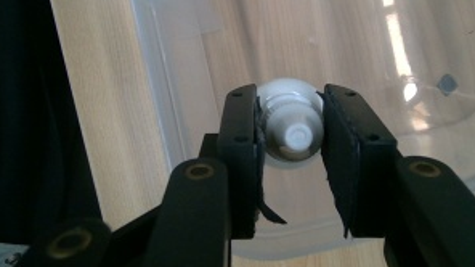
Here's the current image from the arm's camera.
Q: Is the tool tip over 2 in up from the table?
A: Yes.
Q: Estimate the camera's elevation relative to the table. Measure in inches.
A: Approximately 8.7 in.
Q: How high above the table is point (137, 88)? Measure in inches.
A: Approximately 0.0 in.
